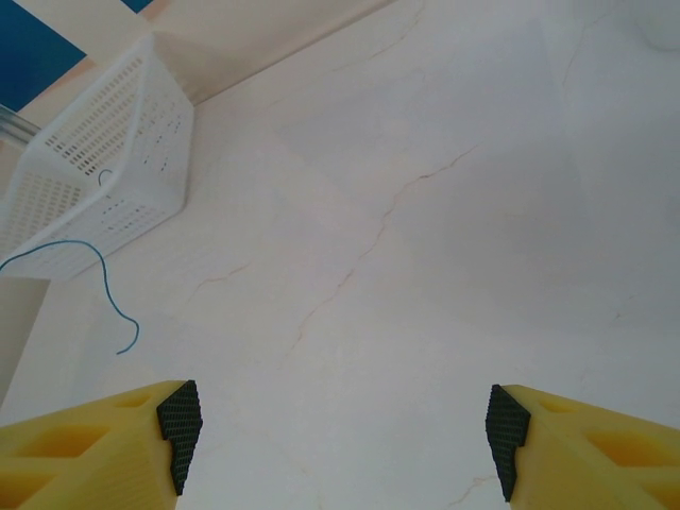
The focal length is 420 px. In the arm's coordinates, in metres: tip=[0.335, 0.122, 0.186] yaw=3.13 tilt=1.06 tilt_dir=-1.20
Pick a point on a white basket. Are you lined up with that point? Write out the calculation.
White basket: at (114, 183)
Going straight down, the gripper lands at: (520, 444)
Offset right in the picture ≈ -0.322 m
Offset up in the picture ≈ 0.240 m
Picture right, in the arm's axes = (cos(yaw), sin(yaw)) = (cos(3.13), sin(3.13)) = (-1.000, 0.012)
Picture up, in the arm's axes = (-sin(yaw), cos(yaw)) = (-0.012, -1.000)
Move = offset right * picture right + offset up * picture up = -0.322 * (-1.000, 0.012) + 0.240 * (-0.012, -1.000) = (0.319, -0.244) m
New position = tip + move = (0.335, 0.122) + (0.319, -0.244) = (0.654, -0.122) m
Distance to move = sqrt(0.319^2 + (-0.244)^2) = 0.402 m
Lined up (within 0.02 m)? 0.402 >= 0.02, so no
